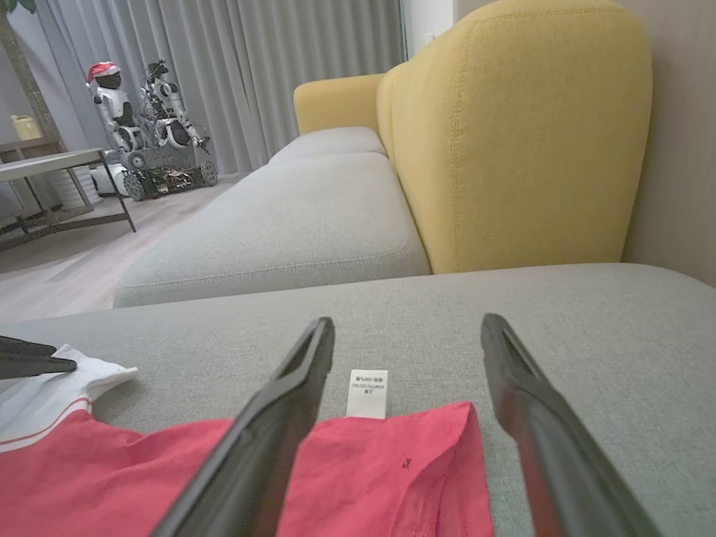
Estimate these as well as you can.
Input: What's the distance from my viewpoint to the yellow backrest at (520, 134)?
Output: 48.1 centimeters
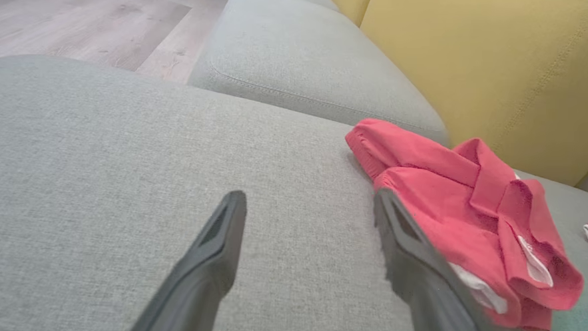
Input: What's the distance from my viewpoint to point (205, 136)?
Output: 32.2 centimeters
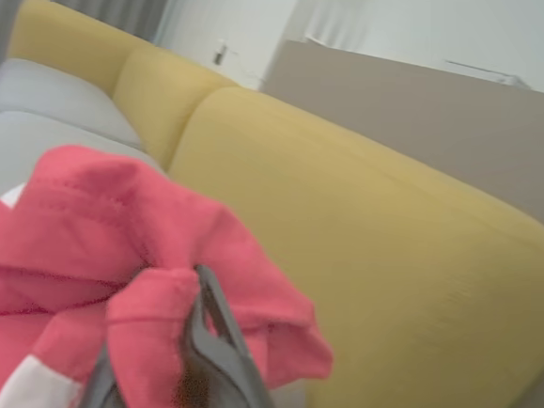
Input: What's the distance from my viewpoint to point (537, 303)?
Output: 70.4 centimeters
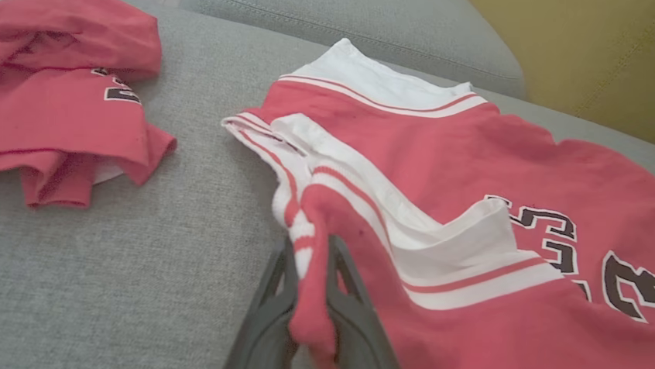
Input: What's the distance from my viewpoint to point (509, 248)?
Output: 18.9 centimeters
